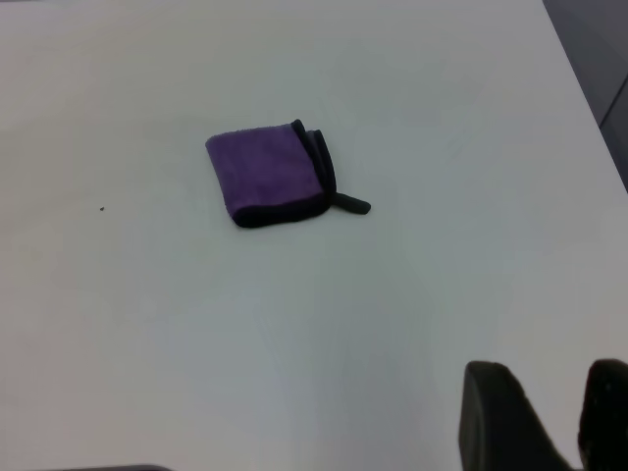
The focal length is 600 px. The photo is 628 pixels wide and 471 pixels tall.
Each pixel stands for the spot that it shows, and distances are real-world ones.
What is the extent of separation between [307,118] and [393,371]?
0.294m

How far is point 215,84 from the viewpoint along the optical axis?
673mm

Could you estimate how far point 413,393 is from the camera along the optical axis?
48.3 centimetres

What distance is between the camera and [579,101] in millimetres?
660

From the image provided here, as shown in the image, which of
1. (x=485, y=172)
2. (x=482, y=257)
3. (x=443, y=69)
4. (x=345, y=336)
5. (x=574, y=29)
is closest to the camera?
(x=345, y=336)

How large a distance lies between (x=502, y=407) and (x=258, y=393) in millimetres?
399

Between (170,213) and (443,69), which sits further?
(443,69)

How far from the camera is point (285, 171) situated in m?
0.591

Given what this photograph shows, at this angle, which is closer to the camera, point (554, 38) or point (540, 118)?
point (540, 118)

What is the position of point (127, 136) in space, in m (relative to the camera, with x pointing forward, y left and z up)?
(0.631, 0.191, 0.109)

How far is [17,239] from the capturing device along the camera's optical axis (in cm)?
56.1

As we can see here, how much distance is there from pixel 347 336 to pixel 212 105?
30.6 centimetres

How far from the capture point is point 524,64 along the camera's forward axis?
693 mm

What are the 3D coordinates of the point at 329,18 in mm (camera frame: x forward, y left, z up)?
(737, -25, 273)

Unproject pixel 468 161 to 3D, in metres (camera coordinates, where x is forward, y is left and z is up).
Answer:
(0.615, -0.164, 0.081)

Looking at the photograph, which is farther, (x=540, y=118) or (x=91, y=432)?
(x=540, y=118)

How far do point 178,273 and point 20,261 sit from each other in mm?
145

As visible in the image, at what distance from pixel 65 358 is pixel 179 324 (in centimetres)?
9.5

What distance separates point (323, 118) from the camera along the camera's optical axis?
0.647 metres

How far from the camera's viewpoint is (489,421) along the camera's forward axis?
0.098 metres

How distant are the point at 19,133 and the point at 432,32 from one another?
1.579ft

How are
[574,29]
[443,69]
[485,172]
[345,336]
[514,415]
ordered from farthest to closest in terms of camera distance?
1. [574,29]
2. [443,69]
3. [485,172]
4. [345,336]
5. [514,415]

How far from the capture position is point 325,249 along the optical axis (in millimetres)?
556
